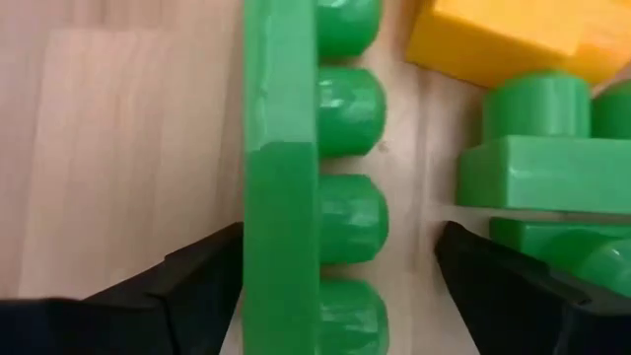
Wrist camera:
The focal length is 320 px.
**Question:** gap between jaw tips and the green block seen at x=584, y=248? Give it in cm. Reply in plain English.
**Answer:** The green block seen at x=584, y=248 is 6.3 centimetres away.

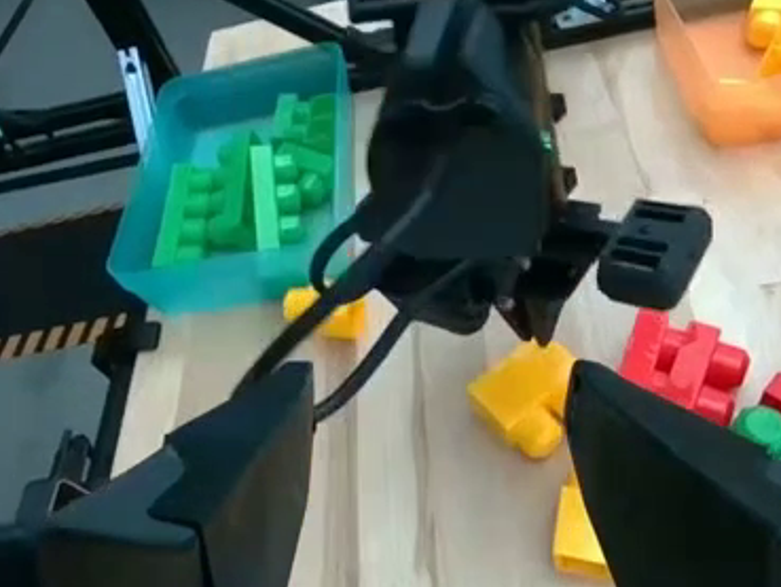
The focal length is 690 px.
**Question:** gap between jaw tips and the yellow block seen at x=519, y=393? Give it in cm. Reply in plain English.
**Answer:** The yellow block seen at x=519, y=393 is 32.5 centimetres away.

